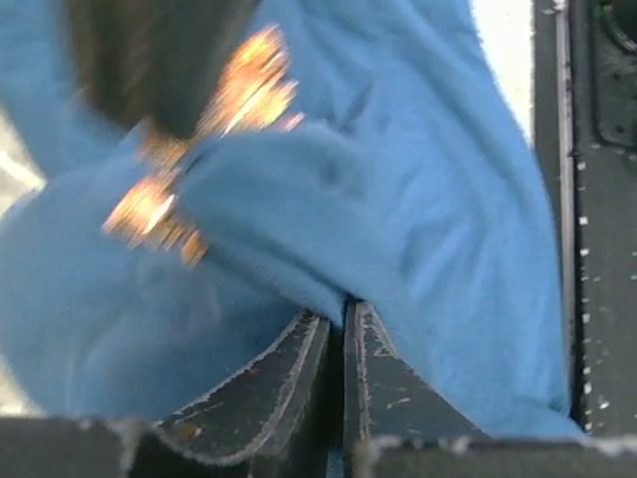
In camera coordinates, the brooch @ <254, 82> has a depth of 4.9 inches.
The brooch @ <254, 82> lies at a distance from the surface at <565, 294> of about 12.2 inches.
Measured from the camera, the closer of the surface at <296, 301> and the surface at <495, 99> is the surface at <296, 301>.
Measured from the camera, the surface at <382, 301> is 5.9 inches away.
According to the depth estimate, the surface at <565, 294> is 15.1 inches from the camera.
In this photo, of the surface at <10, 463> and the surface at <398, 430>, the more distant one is the surface at <398, 430>.
